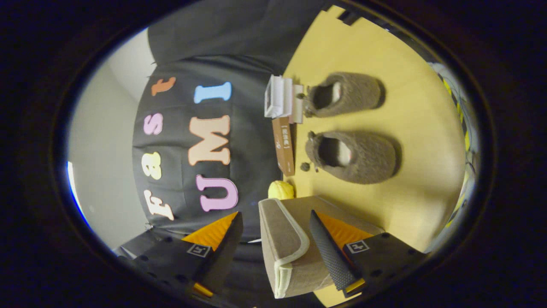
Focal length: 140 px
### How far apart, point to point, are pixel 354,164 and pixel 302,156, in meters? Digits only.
0.372

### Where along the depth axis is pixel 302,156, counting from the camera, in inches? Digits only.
20.6

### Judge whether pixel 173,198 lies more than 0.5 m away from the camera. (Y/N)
Y

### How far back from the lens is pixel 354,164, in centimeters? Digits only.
15.2

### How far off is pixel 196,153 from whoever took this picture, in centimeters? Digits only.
90.6

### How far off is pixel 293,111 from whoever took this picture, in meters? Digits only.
0.494

